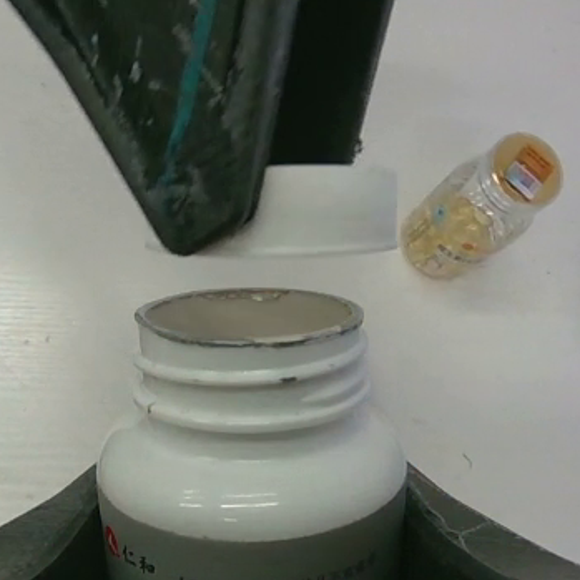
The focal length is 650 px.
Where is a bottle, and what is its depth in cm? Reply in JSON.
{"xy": [251, 489], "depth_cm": 8.6}
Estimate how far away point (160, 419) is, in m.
0.091
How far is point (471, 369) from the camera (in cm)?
38.9
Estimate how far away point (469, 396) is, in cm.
38.6
